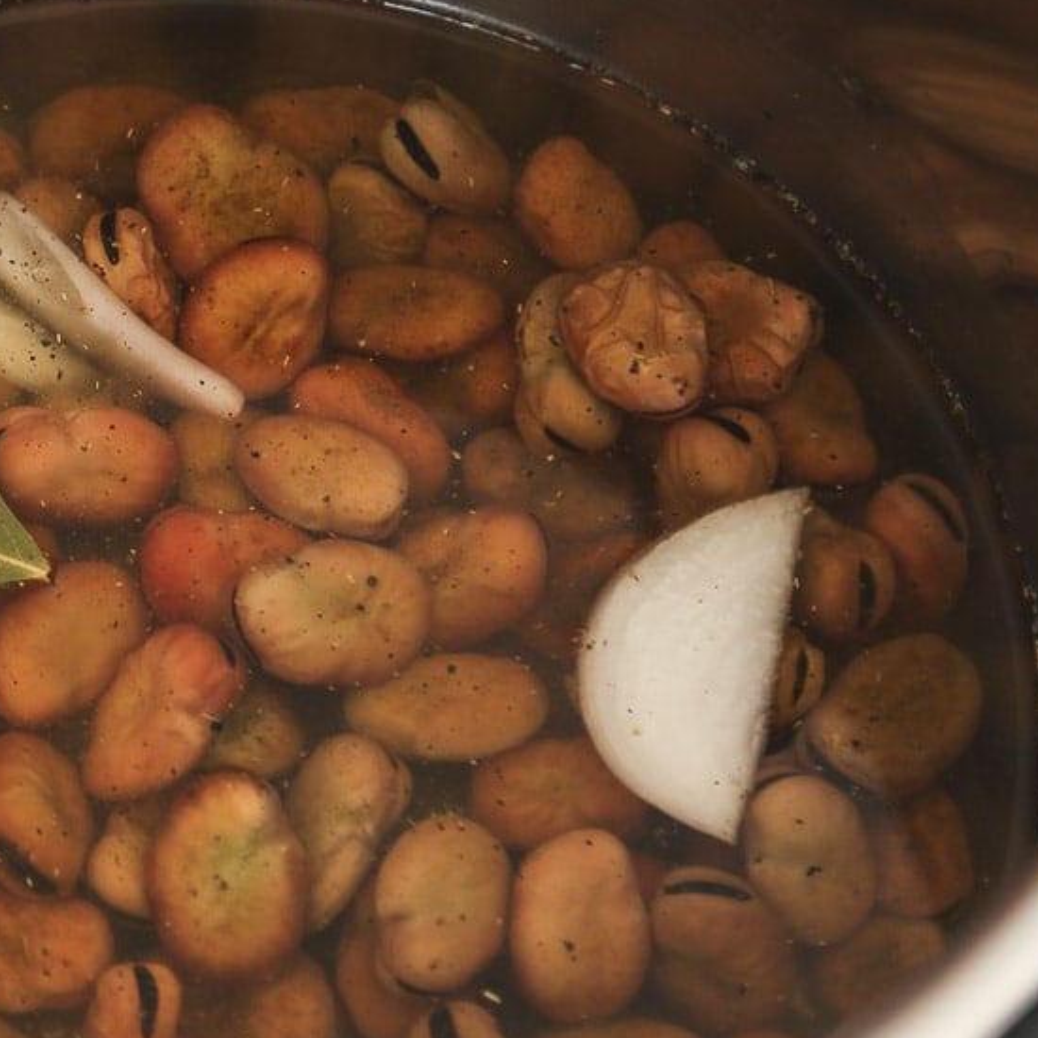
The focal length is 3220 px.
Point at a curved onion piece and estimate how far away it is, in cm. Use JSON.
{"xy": [693, 659], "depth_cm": 37.7}
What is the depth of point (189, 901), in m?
0.356
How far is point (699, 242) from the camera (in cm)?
41.0
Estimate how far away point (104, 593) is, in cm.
37.9
